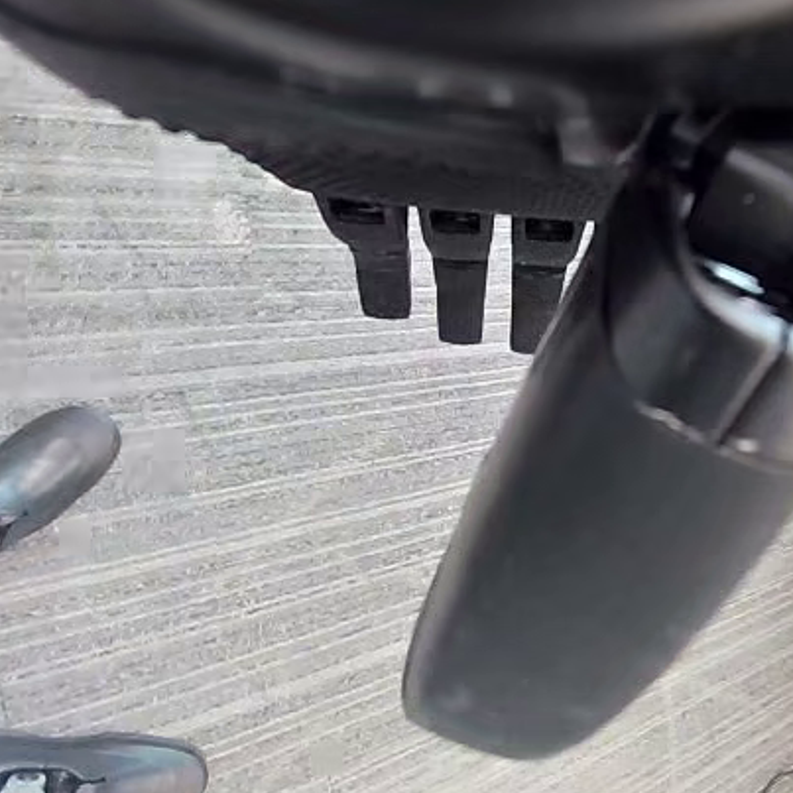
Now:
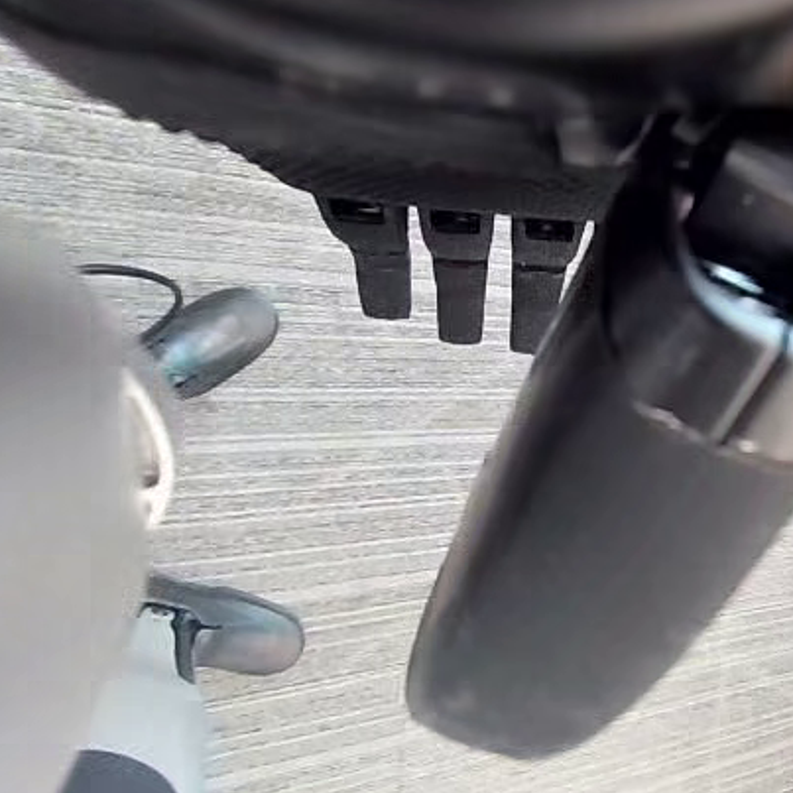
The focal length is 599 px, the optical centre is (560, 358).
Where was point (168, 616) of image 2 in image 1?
[38, 780]
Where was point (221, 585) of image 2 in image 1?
[100, 731]
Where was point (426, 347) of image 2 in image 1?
[294, 431]
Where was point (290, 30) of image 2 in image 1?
on the gripper
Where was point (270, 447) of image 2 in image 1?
[133, 570]
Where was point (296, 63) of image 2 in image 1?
on the gripper
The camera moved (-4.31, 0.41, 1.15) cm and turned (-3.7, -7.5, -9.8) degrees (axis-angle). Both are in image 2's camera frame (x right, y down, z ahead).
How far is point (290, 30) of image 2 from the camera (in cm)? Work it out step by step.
Same point in image 1: it moves with the camera, so can't triangulate
Depth ≈ 4.4 cm
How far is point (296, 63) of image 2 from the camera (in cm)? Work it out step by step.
Same point in image 1: it moves with the camera, so can't triangulate
Depth ≈ 4.6 cm
